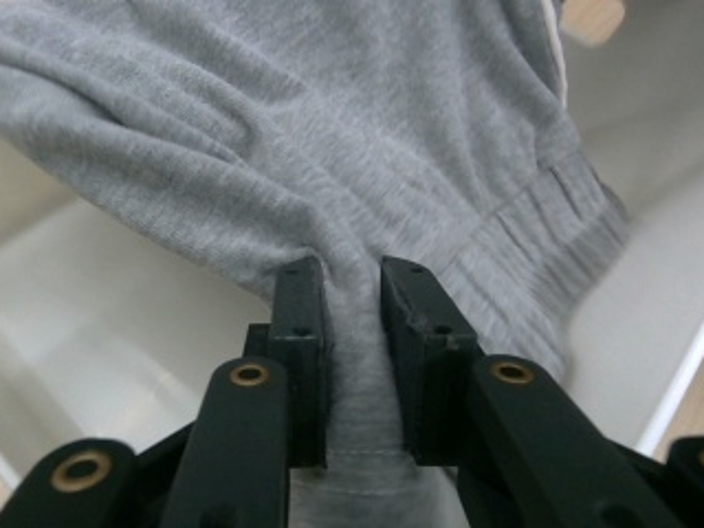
is the point at (306,278) closer than 20cm to the camera
Reply YES or NO. YES
At which pixel can you see the cloth, and how far away, in centimeters? If something is missing from the image, reply 'not visible'. (287,141), 13.5cm
